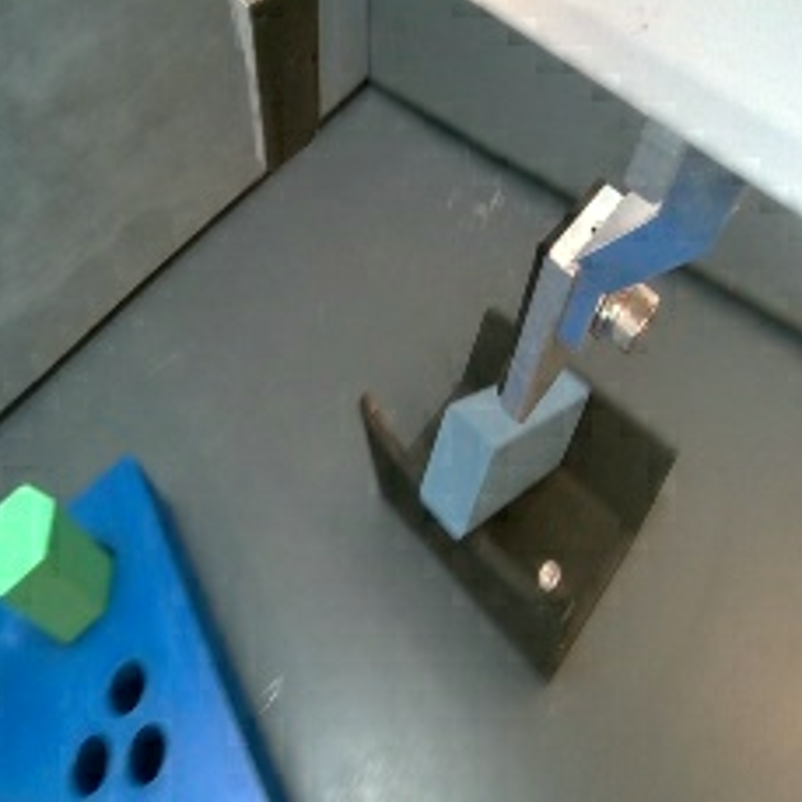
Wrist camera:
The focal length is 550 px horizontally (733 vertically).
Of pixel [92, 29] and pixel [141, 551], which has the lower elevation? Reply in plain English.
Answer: Pixel [141, 551] is lower.
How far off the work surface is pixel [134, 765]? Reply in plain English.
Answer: Its height is 4.4 centimeters.
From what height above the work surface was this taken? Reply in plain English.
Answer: The camera is at 29.8 centimeters.
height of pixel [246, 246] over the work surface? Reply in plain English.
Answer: Its height is 0.0 centimeters.
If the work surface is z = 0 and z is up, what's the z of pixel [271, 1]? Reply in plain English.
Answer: It's 23.4 centimeters up.
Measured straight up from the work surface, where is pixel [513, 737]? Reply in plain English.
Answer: Its height is 0.0 centimeters.
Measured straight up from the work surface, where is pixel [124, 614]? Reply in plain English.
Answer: Its height is 5.0 centimeters.
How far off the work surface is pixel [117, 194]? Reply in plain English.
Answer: Its height is 5.0 centimeters.
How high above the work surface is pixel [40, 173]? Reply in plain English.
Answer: Its height is 8.0 centimeters.
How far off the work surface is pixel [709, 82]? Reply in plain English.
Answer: It's 25.7 centimeters up.
